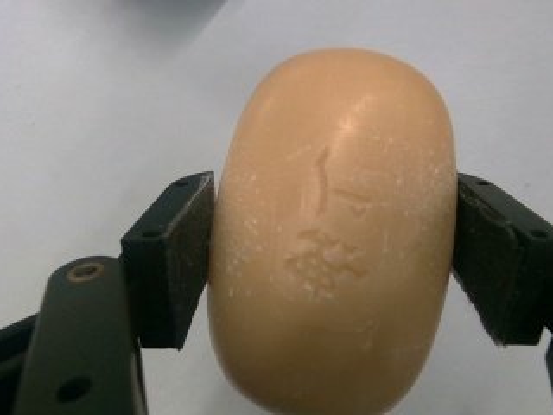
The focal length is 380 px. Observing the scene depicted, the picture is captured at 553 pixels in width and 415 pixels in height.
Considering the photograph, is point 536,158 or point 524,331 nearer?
point 524,331

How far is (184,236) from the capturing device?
0.271 feet

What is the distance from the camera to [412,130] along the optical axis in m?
0.081

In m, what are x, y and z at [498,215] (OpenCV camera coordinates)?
(0.048, 0.002, 0.078)

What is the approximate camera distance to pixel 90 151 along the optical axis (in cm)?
19.6

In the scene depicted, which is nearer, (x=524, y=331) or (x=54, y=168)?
(x=524, y=331)

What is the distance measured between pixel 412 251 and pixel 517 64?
0.161 m

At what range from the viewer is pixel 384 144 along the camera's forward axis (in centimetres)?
7.9

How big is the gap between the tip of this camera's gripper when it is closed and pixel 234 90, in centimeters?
10.7

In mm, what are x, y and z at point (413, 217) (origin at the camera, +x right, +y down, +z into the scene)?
(29, 2, 79)

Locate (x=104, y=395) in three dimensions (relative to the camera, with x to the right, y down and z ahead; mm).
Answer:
(-22, 24, 49)

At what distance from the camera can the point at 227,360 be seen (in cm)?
8.6

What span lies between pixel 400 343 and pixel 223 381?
4.64 inches

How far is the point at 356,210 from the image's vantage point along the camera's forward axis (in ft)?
0.249

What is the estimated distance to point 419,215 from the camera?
0.079 m

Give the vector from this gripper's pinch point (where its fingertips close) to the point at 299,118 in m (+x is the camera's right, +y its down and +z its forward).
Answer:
(-0.008, -0.015, -0.024)

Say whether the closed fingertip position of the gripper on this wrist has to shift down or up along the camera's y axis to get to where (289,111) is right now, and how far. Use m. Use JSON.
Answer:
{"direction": "up", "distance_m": 0.017}

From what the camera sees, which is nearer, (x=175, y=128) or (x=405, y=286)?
(x=405, y=286)

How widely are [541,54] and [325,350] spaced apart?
194mm

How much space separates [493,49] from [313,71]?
147mm

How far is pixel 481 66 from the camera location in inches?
7.16

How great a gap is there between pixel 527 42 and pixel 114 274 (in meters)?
0.215

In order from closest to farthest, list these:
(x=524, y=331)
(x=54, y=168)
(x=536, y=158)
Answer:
(x=524, y=331), (x=536, y=158), (x=54, y=168)

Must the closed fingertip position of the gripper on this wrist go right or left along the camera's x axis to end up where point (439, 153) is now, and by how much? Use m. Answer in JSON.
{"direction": "right", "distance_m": 0.025}

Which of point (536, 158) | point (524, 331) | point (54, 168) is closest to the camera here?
point (524, 331)

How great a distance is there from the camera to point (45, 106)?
20.2cm

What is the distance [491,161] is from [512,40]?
2.57 inches
